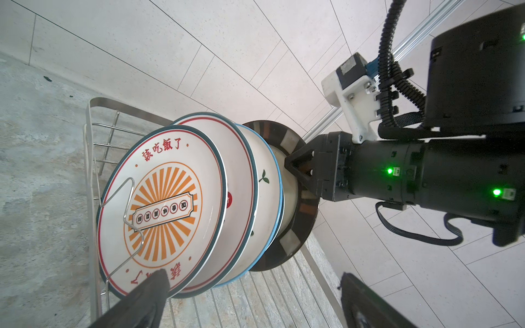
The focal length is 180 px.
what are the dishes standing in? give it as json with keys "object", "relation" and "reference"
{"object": "dishes", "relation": "in", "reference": "wire rack"}
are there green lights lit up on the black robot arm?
yes, there are
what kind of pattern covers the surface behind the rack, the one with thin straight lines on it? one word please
tiles
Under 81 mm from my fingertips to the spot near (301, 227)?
No
